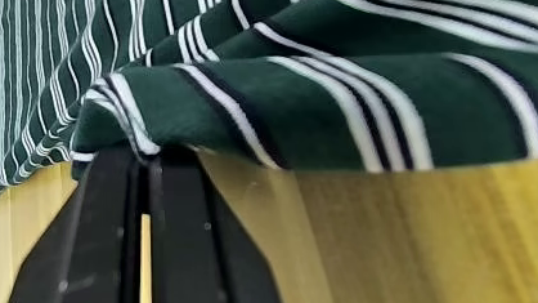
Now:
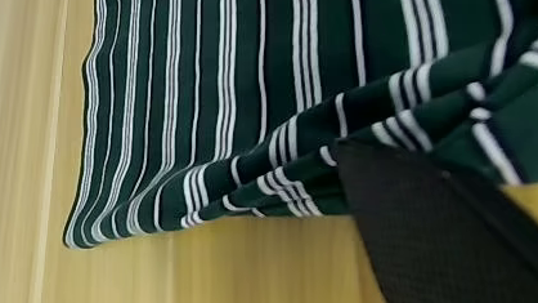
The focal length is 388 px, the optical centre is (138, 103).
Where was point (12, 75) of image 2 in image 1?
out of view
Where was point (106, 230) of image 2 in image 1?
out of view
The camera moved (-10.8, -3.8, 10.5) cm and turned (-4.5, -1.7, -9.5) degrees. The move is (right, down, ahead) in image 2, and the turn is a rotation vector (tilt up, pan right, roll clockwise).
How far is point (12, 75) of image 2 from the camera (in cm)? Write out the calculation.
Match in image 1: out of view, so can't triangulate
Depth ~ 37.4 cm
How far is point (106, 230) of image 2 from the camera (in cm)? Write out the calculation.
Match in image 1: out of view, so can't triangulate
Depth ~ 20.2 cm
